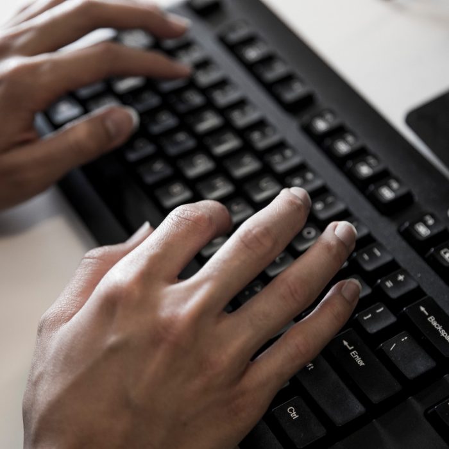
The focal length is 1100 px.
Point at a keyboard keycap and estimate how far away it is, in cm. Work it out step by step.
Pixel: (363, 367)
Edges: (336, 337), (389, 396)
Apparent span = √((389 - 336)² + (396 - 337)²) = 79 px
Real span ≈ 3.6 cm
Distance from the camera = focal length × real span / apparent span = 1100 × 3.6 / 79 = 50.1 cm
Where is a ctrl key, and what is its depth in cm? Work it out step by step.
Pixel: (298, 423)
Edges: (279, 405), (317, 440)
Apparent span = √((317 - 279)² + (440 - 405)²) = 52 px
Real span ≈ 2.2 cm
Distance from the camera = focal length × real span / apparent span = 1100 × 2.2 / 52 = 46.5 cm
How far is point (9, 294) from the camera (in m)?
0.564
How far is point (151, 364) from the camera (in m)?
0.476
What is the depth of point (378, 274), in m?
0.520
